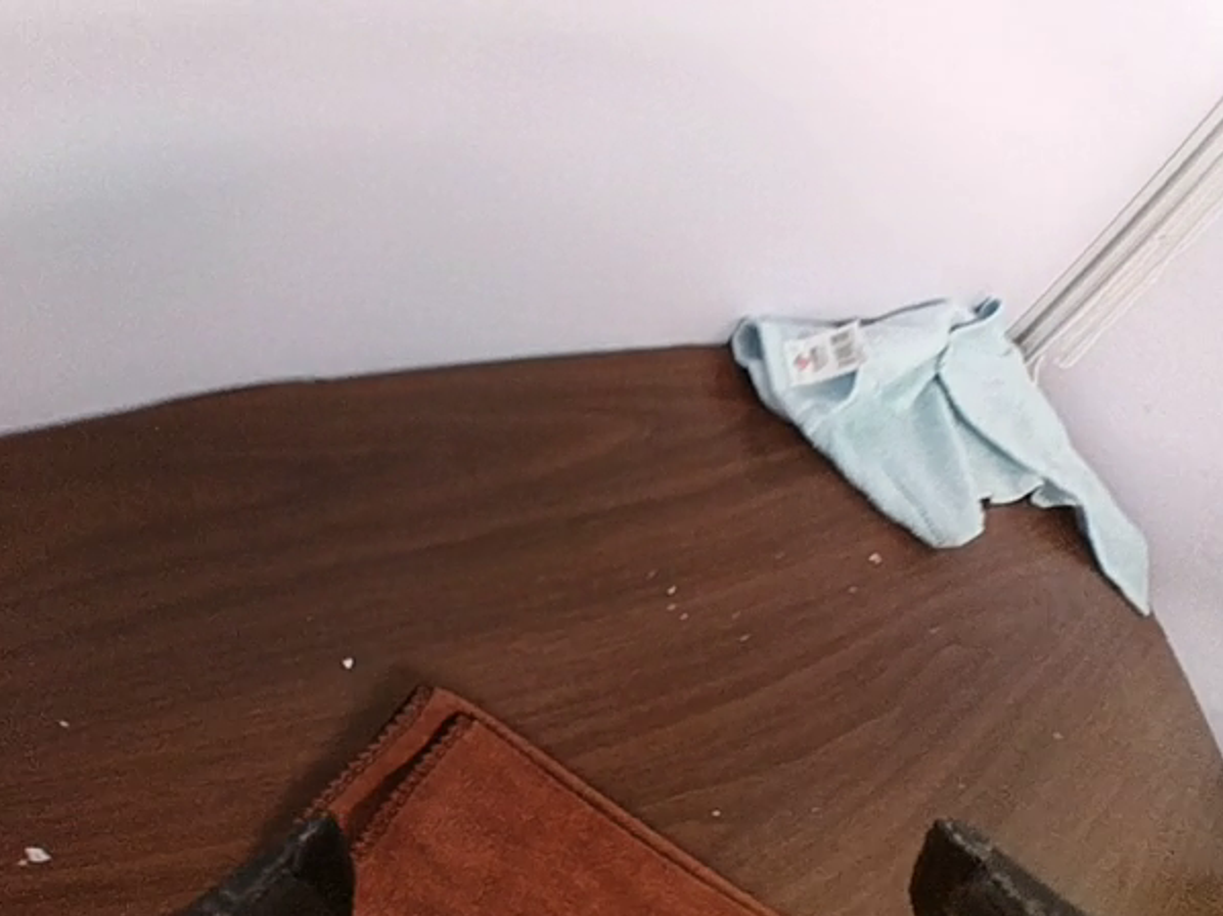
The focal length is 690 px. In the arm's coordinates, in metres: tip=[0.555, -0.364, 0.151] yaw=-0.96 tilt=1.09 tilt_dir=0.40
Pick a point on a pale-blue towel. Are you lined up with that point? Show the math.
Pale-blue towel: pixel (921, 399)
Spot straight below the gripper: (477, 902)
Error right in the picture ≈ 0.270 m
Error up in the picture ≈ 0.324 m
Picture right, in the arm's axes = (cos(yaw), sin(yaw)) = (cos(-0.96), sin(-0.96)) = (0.574, -0.819)
Picture up, in the arm's axes = (-sin(yaw), cos(yaw)) = (0.819, 0.574)
Move = error right × picture right + error up × picture up = 0.270 × (0.574, -0.819) + 0.324 × (0.819, 0.574) = (0.420, -0.035) m
Goal = tip + move = (0.555, -0.364) + (0.420, -0.035) = (0.975, -0.399) m
Length of the move = √(0.420² + (-0.035)²) = 0.421 m
Lined up (within 0.02 m)? 0.421 ≥ 0.02, so no
